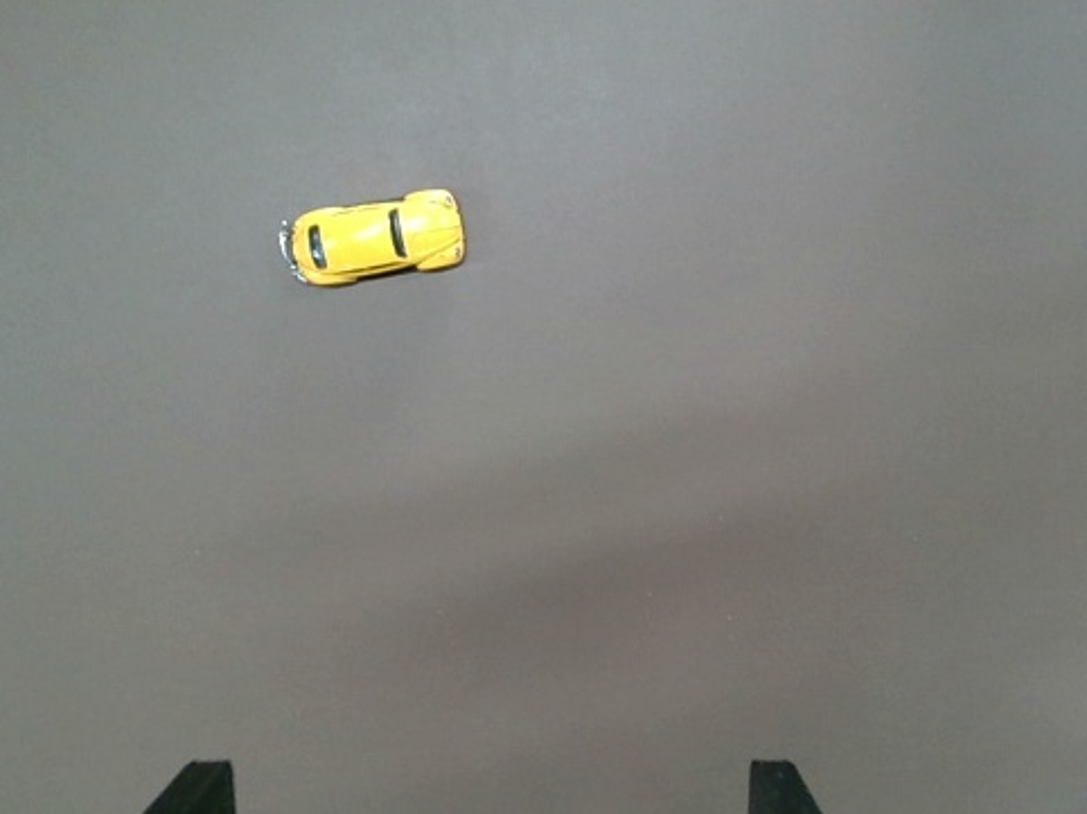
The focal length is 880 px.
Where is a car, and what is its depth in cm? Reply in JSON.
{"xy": [377, 235], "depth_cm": 54.1}
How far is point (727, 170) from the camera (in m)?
0.561
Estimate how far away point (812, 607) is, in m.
0.629
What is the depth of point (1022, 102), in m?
0.560
